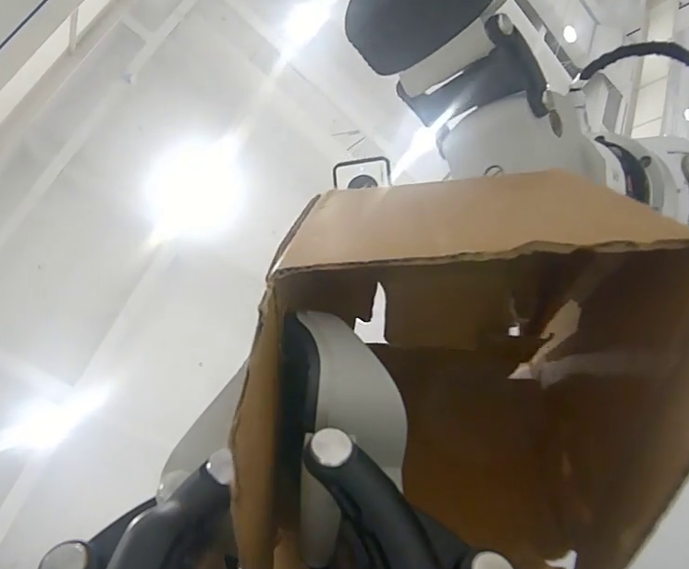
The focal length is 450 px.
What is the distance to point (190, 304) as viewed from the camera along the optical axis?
155.72 inches

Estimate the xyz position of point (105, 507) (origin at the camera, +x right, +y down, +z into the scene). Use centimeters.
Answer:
(-199.8, 192.3, 334.2)

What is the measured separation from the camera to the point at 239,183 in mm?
4309

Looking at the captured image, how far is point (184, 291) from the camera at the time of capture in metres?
3.959

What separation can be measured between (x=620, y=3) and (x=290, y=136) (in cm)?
449.2

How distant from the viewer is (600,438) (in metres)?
0.135

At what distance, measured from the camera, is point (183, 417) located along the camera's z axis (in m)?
3.751

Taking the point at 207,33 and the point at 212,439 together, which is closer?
the point at 212,439

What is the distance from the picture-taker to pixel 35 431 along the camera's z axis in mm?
3279

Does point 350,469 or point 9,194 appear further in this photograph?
point 9,194

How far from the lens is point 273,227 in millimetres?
4357

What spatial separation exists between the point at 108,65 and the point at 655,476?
4.953 metres

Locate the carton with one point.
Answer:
(495, 428)

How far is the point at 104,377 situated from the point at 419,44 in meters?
4.072

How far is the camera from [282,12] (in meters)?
4.633

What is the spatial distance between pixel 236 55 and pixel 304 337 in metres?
5.012

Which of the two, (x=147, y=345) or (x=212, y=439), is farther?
(x=147, y=345)

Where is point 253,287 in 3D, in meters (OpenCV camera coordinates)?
(-0.796, 0.039, 4.194)
